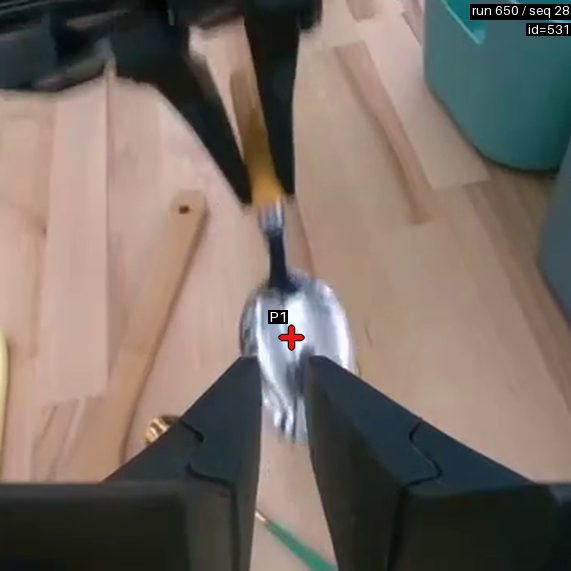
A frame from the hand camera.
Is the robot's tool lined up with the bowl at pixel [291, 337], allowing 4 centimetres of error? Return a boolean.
True
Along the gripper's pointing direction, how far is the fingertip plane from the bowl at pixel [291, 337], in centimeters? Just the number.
7.2
